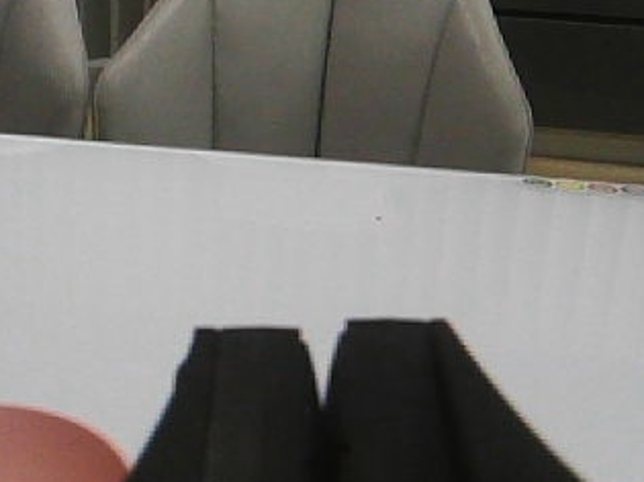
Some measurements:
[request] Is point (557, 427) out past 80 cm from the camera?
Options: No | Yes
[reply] No
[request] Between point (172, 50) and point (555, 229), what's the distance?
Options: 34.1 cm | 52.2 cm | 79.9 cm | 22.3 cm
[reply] 52.2 cm
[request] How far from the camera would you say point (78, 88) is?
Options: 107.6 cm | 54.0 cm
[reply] 107.6 cm
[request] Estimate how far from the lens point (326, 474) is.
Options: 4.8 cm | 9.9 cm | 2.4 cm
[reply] 9.9 cm
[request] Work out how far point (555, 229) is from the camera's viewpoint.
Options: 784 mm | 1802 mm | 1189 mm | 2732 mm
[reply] 784 mm
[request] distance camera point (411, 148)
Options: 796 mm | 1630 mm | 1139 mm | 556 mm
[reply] 1139 mm
